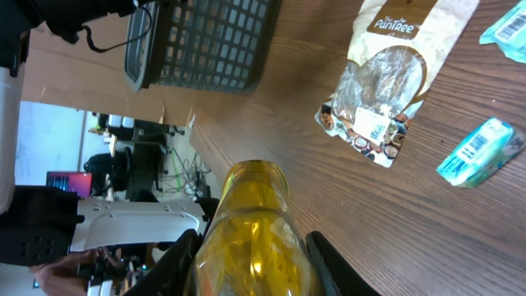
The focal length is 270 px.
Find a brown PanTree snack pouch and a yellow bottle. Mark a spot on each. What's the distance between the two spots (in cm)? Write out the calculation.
Brown PanTree snack pouch: at (408, 30), depth ≈ 35.1 cm
Yellow bottle: at (251, 261), depth ≈ 7.0 cm
Offset in the image plane ≈ 27.1 cm
Depth offset = 35.1 - 7.0 = 28.1 cm
Total distance = sqrt(offset in the image plane^2 + depth offset^2) = sqrt(27.1^2 + 28.1^2) = 39.0 cm
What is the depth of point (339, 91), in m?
0.408
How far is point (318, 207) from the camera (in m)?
0.485
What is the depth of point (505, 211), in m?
0.277
